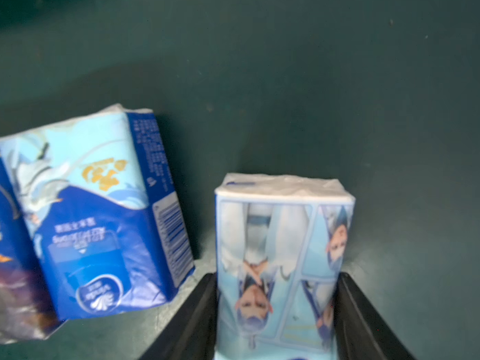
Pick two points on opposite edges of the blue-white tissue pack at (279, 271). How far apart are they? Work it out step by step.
Real size ≈ 4.1 cm
Endpoints: (217, 270), (339, 272)
Size in the image = √((339 - 217)² + (272 - 270)²) = 122 px
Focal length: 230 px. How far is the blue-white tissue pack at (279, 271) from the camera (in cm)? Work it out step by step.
Distance = focal length × real size / size in the image = 230 × 4.1 / 122 = 7.7 cm
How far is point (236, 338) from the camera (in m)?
0.079
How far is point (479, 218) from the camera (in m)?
0.107
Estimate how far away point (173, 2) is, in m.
0.105
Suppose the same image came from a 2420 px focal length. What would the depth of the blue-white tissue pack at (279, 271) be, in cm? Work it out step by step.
Distance = focal length × real size / size in the image = 2420 × 4.1 / 122 = 81.3 cm
